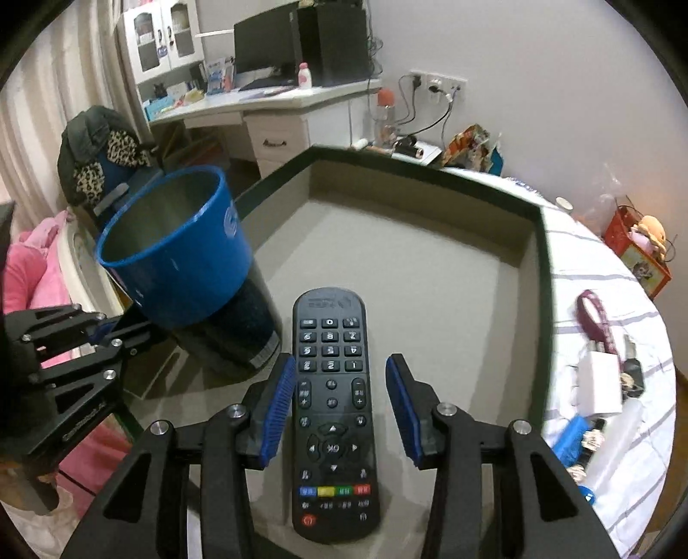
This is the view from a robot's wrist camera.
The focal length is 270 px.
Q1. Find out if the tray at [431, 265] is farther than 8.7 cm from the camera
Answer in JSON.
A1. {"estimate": true}

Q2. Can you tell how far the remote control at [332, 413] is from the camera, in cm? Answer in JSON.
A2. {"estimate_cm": 12.6}

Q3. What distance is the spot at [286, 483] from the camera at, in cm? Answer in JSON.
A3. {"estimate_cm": 11.7}

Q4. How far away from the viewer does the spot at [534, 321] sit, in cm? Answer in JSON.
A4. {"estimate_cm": 13.5}

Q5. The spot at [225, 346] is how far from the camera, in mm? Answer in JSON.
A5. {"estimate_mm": 121}

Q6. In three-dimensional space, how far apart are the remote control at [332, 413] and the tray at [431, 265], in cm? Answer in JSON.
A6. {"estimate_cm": 13.8}

